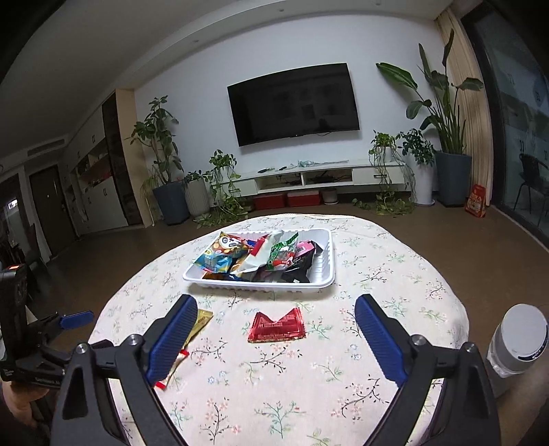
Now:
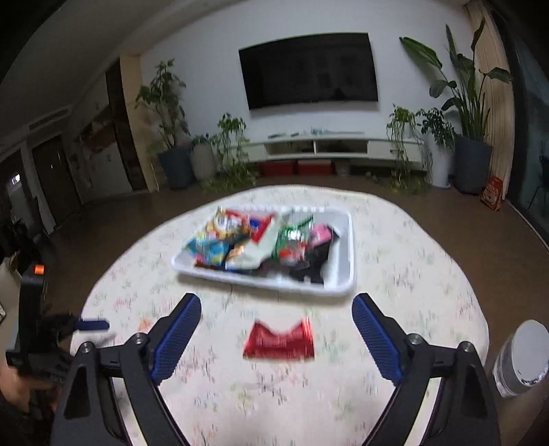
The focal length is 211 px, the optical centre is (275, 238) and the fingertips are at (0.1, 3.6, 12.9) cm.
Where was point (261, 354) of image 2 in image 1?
[263, 338]
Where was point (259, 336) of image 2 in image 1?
[260, 323]
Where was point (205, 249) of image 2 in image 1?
[213, 261]
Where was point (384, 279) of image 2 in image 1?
[360, 276]
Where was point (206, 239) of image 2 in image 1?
[214, 254]
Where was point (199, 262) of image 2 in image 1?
[208, 273]
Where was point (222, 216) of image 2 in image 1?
[225, 236]
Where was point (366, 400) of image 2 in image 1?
[352, 365]
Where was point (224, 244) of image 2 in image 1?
[229, 257]
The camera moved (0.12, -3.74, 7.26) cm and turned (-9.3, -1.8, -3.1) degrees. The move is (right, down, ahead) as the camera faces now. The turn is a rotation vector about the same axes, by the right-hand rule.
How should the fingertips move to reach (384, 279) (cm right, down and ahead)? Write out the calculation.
Match in image 1: (360, 276)
Lens distortion: significant, but it mostly cancels in the depth
With the camera's turn undone = (360, 276) rotated by (9.3, 1.8, 3.1) degrees = (365, 246)
Parallax in y = 246 - 279 = -33 px
Pixels from centre = 246 - 238 = 8 px
Depth = (focal length × move down - pixels from centre × move ahead) / parallax = (211 × (-3.74) - 8 × 7.26) / (-33) = (-789.14 - 58.08) / (-33) = -847.22 / (-33) = 25.7 cm
Right of the camera ≈ 14.9 cm
Down from the camera ≈ 5.6 cm
From the fingertips = (right, down, depth) - fingertips = (14.9, 5.6, 25.7) - (0.1, 3.6, 12.9) = (14.8, 2.0, 12.8) cm
Between the fingers? no
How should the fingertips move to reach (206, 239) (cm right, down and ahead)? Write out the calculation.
Match in image 1: (214, 254)
Lens distortion: small
With the camera's turn undone = (214, 254) rotated by (9.3, 1.8, 3.1) degrees = (221, 217)
Parallax in y = 217 - 239 = -22 px
Pixels from centre = 217 - 238 = -21 px
Depth = (focal length × move down - pixels from centre × move ahead) / parallax = (211 × (-3.74) - (-21) × 7.26) / (-22) = (-789.14 - (-152.46)) / (-22) = -636.68 / (-22) = 28.9 cm
Right of the camera ≈ -9.8 cm
Down from the camera ≈ 0.2 cm
From the fingertips = (right, down, depth) - fingertips = (-9.8, 0.2, 28.9) - (0.1, 3.6, 12.9) = (-9.9, -3.4, 16.0) cm
Between the fingers? no
